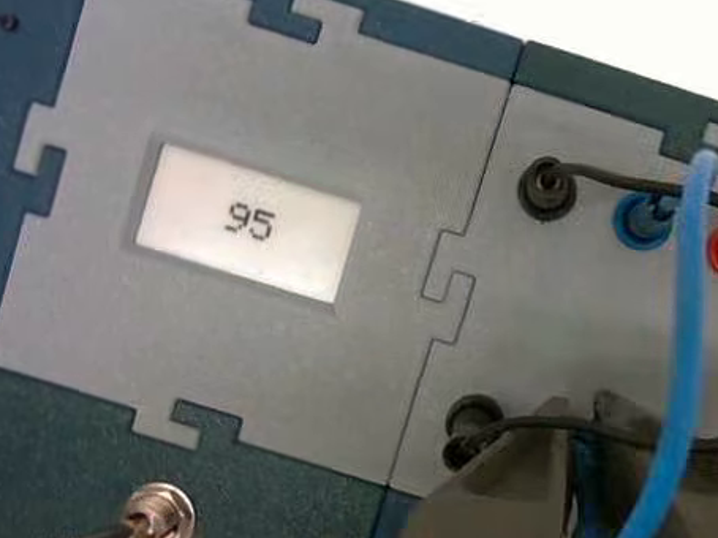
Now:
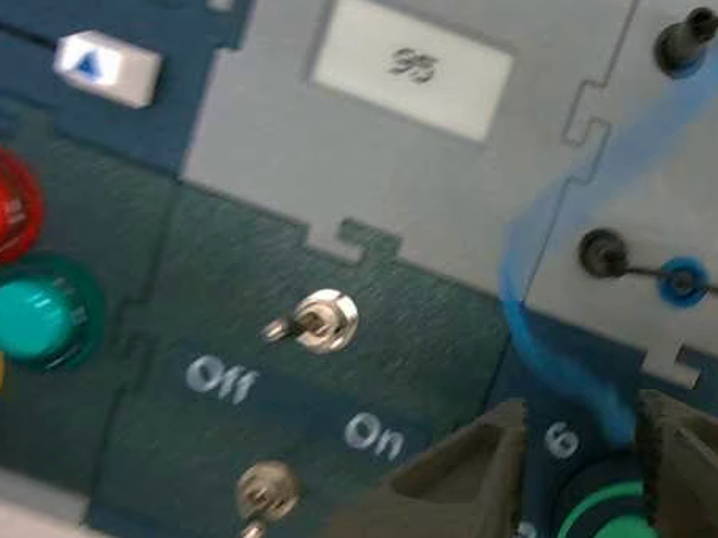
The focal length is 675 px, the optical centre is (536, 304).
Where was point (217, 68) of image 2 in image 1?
[23, 238]
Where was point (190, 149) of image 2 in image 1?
out of view
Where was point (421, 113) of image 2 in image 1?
[260, 274]
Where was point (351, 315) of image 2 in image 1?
[189, 510]
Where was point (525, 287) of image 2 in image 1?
[390, 464]
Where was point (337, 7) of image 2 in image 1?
[161, 161]
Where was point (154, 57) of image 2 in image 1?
out of view
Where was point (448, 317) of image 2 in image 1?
[302, 505]
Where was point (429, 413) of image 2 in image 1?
out of view
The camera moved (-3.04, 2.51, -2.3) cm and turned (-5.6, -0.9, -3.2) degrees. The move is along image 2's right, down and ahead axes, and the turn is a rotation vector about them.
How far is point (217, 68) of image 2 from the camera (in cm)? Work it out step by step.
Match in image 1: (23, 238)
Lens distortion: too large to triangulate
Estimated depth: about 17.6 cm
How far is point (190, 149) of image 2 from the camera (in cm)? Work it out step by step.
Match in image 1: out of view, so can't triangulate
Estimated depth: about 17.9 cm
